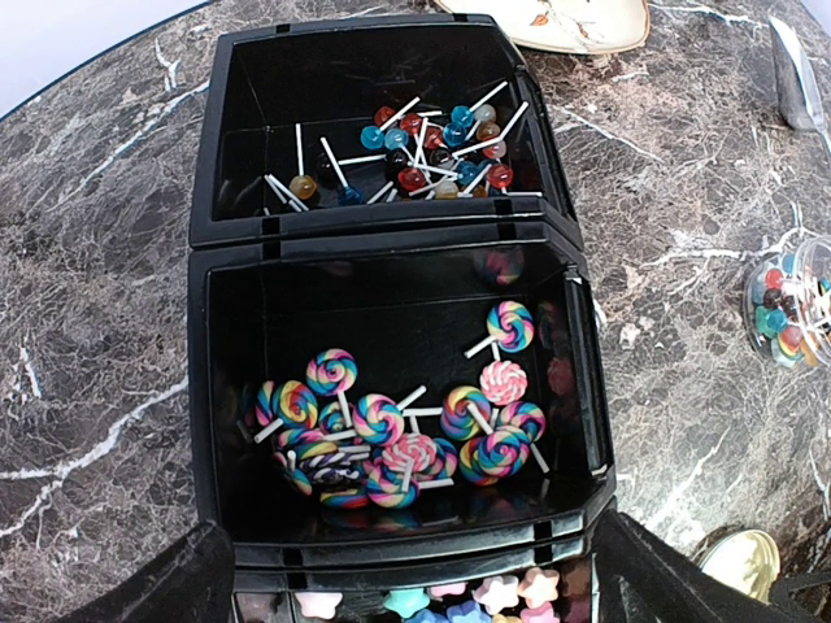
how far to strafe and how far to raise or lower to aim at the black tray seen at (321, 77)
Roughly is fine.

left 0.05 m, up 0.12 m

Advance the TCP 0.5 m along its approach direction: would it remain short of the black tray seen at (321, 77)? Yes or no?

no

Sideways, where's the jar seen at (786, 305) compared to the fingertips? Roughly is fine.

right 0.25 m

